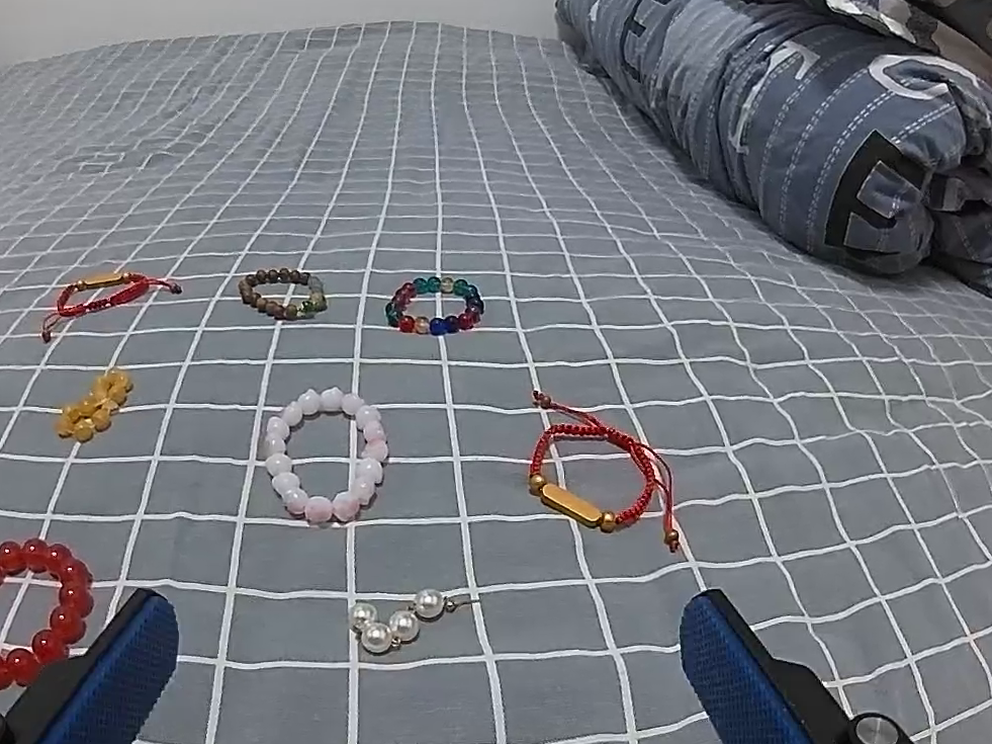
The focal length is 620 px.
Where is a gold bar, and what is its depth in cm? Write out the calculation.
Location: (567, 503)
Opposite edges: (542, 491), (600, 520)
Apparent size = √((600 - 542)² + (520 - 491)²) = 65 px
Physical size ≈ 2.9 cm
Depth = focal length · physical size / apparent size = 620 · 2.9 / 65 = 27.7 cm
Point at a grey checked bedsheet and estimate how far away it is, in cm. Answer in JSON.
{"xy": [926, 481], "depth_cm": 28.0}
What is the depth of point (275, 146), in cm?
67.8
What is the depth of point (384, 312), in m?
0.389
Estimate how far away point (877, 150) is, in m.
0.388
